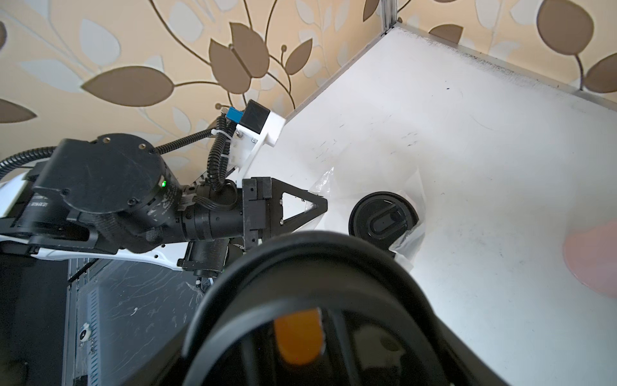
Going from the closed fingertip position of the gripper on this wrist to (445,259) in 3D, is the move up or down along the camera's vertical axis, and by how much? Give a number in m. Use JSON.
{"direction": "down", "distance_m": 0.065}

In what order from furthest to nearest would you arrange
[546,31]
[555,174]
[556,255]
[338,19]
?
[338,19] → [546,31] → [555,174] → [556,255]

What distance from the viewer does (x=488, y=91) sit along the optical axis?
0.480m

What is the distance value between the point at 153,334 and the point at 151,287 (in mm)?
111

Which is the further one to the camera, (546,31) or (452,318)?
(546,31)

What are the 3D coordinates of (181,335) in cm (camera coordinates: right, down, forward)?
(-4.5, 4.7, 7.4)

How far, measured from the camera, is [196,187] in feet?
0.764

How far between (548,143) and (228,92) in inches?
28.27

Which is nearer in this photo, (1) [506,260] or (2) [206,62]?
(1) [506,260]

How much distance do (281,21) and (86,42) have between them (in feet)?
1.315

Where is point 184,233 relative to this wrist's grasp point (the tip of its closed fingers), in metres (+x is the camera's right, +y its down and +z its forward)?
(-0.134, -0.008, 0.128)

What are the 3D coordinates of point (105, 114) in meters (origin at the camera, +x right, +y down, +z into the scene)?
(-0.465, -0.155, 0.482)

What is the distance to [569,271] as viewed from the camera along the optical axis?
32.5 centimetres

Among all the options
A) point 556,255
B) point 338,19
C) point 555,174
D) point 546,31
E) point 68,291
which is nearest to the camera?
point 556,255

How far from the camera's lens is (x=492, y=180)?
0.408 meters

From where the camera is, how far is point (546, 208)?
36.4 cm

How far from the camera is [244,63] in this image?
1.861 ft

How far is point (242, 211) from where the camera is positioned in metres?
0.231

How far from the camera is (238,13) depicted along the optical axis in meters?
0.493

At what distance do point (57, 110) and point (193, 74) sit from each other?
269 mm

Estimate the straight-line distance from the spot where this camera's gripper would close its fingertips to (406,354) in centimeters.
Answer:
4.3

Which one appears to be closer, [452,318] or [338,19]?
[452,318]

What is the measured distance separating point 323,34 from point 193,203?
623mm

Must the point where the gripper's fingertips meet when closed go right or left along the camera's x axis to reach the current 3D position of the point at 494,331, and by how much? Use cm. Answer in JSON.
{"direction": "right", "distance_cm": 27.4}

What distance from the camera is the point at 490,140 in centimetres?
43.7

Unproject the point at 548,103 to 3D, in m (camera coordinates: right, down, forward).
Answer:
(0.468, -0.160, 0.429)

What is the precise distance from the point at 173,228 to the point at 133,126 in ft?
1.516
